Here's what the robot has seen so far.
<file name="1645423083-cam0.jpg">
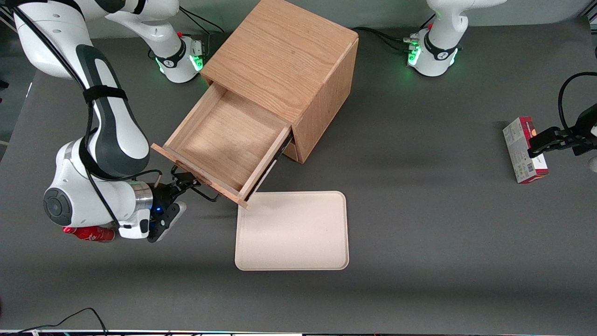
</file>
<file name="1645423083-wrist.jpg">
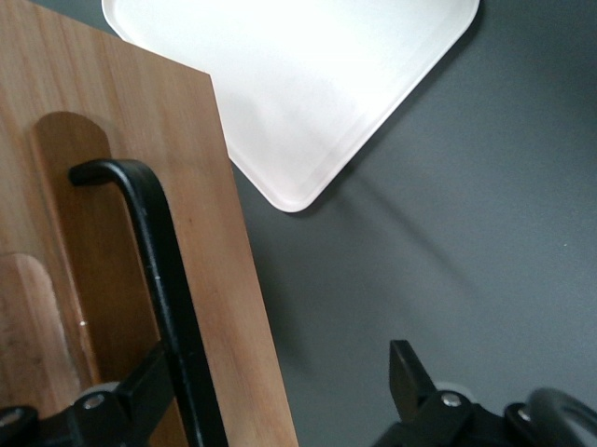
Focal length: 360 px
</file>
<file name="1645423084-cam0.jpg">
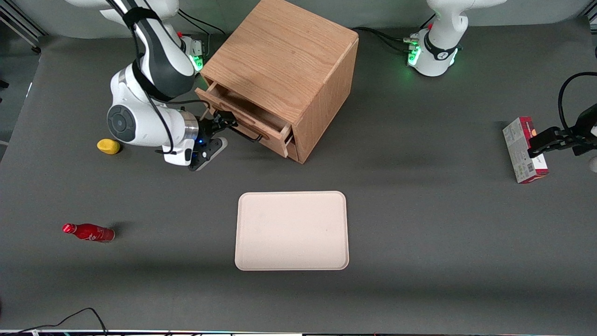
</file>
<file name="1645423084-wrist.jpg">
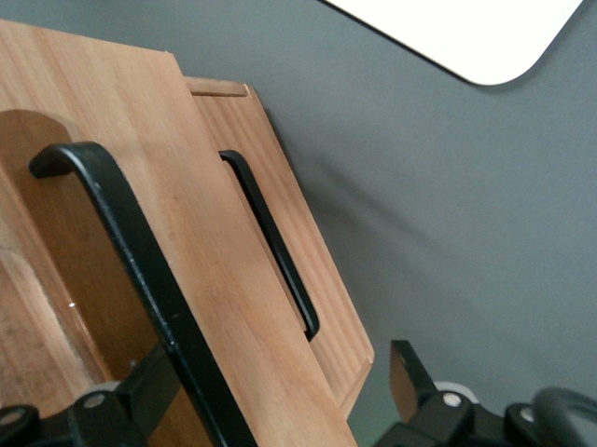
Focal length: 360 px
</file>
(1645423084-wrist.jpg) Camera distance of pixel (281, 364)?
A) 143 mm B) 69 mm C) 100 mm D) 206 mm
D) 206 mm
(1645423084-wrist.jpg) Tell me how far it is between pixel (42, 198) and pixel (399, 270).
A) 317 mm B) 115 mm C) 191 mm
A) 317 mm
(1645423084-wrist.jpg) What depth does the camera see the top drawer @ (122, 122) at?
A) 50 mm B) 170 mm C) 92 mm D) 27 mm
B) 170 mm
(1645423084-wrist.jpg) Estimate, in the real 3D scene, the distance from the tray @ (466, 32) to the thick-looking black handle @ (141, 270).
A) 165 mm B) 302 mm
B) 302 mm
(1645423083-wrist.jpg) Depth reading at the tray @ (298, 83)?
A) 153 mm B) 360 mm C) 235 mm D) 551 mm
B) 360 mm
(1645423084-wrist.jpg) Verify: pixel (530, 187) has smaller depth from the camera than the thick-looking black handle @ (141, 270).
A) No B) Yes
A) No
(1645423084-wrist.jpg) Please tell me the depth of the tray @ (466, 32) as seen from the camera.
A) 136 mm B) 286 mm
B) 286 mm
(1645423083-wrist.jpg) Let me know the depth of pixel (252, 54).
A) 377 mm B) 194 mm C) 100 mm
A) 377 mm
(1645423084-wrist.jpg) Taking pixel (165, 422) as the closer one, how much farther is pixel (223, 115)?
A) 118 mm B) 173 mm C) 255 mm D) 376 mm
B) 173 mm
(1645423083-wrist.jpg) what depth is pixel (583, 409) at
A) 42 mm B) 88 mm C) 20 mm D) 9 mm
B) 88 mm
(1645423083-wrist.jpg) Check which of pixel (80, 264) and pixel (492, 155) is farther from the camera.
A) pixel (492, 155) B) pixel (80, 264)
A) pixel (492, 155)
